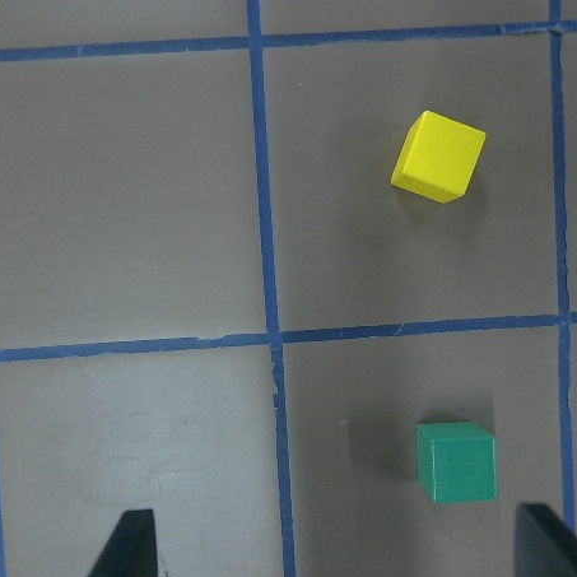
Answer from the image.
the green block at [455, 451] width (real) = 6.2 cm
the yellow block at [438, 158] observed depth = 43.6 cm
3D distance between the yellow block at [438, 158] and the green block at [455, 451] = 21.9 cm
